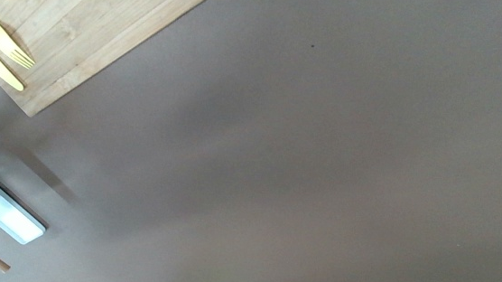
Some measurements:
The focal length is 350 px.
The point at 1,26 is 1.9 cm above the work surface.
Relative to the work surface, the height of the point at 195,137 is 0.0 cm.
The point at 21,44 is 1.7 cm above the work surface.
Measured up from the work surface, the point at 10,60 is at 1.8 cm.
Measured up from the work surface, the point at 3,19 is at 1.7 cm.
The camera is 35.5 cm above the work surface.
